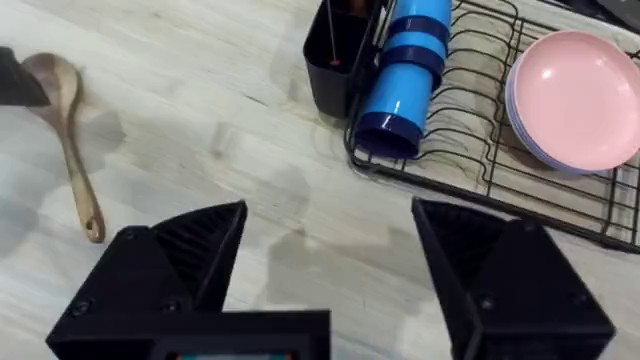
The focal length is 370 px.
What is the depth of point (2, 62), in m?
0.301
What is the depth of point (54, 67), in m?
0.448
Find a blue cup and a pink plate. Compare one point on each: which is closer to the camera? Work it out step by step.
Blue cup: pixel (400, 74), depth ≈ 39.8 cm
Pink plate: pixel (575, 99), depth ≈ 46.4 cm
Compare the depths: 39.8 < 46.4
Closer: blue cup
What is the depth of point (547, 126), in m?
0.455
